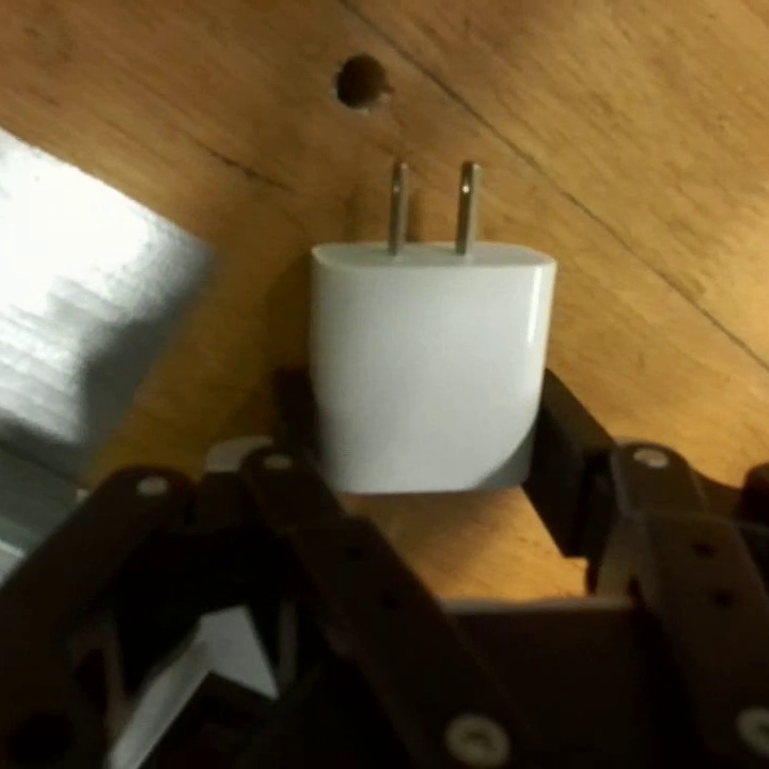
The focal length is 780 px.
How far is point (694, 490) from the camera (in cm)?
11.4
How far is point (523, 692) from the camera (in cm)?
8.2
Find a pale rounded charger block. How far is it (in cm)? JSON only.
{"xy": [430, 318], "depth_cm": 13.6}
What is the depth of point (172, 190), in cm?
14.8
